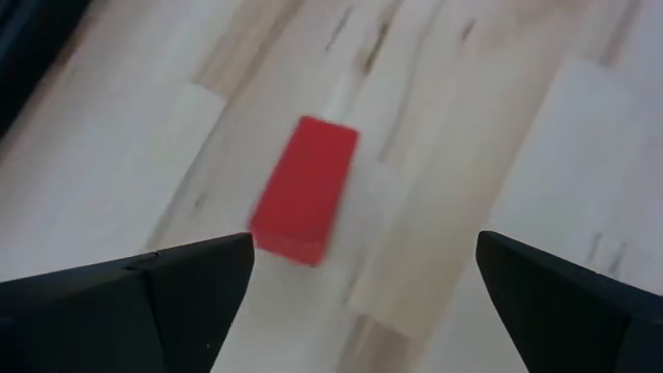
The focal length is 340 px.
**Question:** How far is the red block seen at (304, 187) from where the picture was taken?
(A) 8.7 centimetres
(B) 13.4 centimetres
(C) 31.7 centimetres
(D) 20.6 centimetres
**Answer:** (B) 13.4 centimetres

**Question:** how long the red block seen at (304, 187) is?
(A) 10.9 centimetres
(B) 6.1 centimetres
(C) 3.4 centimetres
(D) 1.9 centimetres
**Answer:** (B) 6.1 centimetres

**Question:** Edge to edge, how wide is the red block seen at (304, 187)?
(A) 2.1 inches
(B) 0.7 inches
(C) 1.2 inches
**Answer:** (C) 1.2 inches

